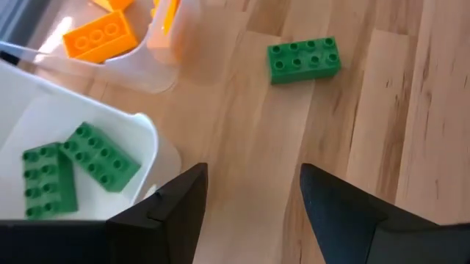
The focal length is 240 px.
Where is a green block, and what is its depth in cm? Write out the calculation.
Location: (304, 61)
Edges: (269, 65), (338, 56)
Apparent span = √((338 − 269)² + (65 − 56)²) = 70 px
Actual span ≈ 6.3 cm
Distance from the camera = focal length × actual span ÷ apparent span = 240 × 6.3 ÷ 70 = 21.6 cm
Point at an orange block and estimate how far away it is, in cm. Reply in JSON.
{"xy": [103, 39], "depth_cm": 23.7}
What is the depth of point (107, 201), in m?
0.22
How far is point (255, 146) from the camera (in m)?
0.23
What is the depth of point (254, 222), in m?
0.21
